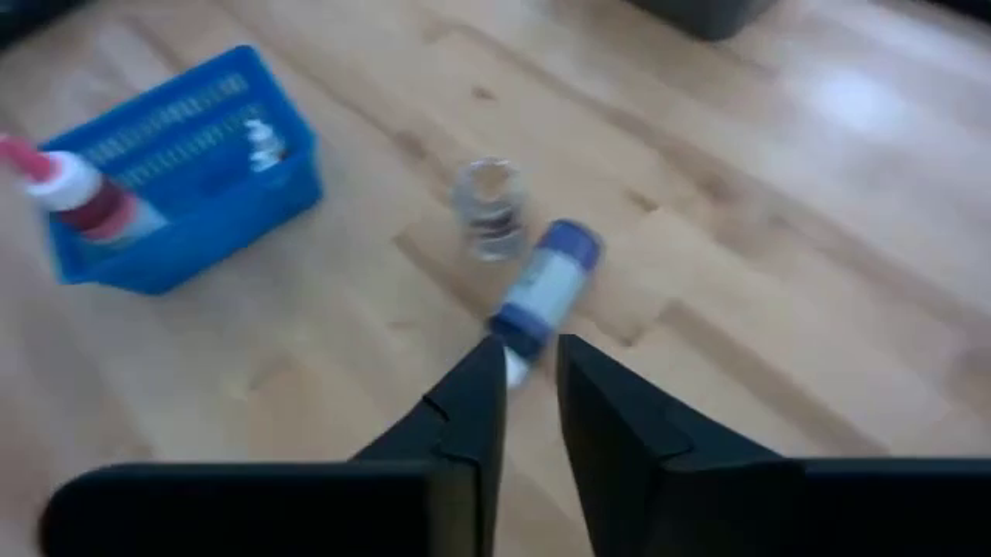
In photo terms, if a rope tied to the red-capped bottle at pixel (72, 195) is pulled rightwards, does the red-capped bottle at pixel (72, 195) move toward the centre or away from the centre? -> Toward the centre
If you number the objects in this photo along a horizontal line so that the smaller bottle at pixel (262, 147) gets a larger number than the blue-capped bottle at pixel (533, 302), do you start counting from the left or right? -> Right
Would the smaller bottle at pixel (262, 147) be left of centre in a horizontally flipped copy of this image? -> No
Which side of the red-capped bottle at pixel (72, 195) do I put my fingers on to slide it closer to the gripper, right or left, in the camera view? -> Left
